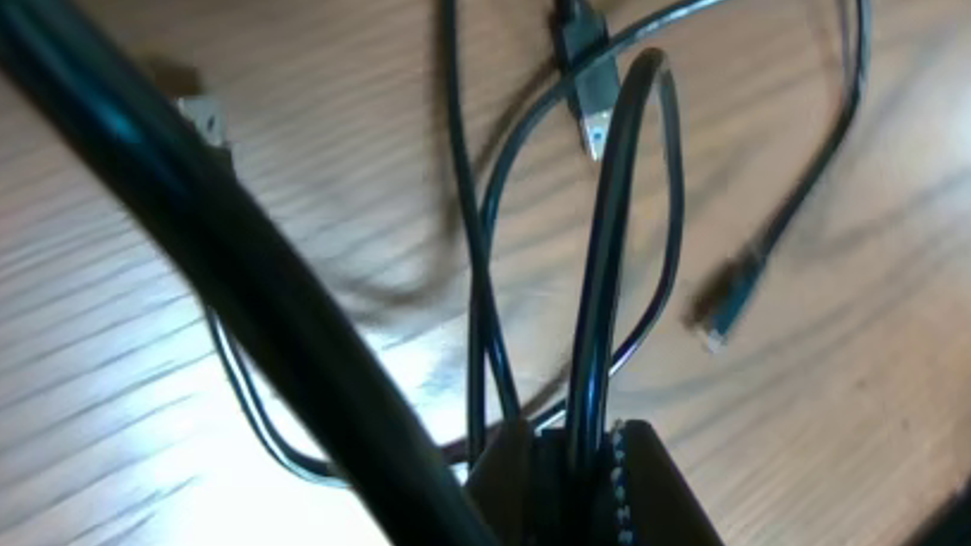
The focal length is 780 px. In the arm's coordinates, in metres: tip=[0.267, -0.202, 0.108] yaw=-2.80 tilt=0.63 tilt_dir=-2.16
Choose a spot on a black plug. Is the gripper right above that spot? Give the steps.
Black plug: pixel (583, 25)
Spot straight below the gripper: (339, 283)
Error right in the image ~ 0.067 m
Error up in the image ~ 0.069 m
Image right, in the arm's axes = (cos(yaw), sin(yaw)) = (cos(-2.80), sin(-2.80)) = (-0.942, -0.335)
Image up, in the arm's axes = (-sin(yaw), cos(yaw)) = (0.335, -0.942)
Move = error right * image right + error up * image up = 0.067 * (-0.942, -0.335) + 0.069 * (0.335, -0.942) = (-0.040, -0.087) m
Target = tip + move = (0.267, -0.202) + (-0.040, -0.087) = (0.227, -0.289) m
Distance to move = sqrt((-0.040)**2 + (-0.087)**2) = 0.096 m
Lined up (within 0.02 m)? 0.096 >= 0.02, so no
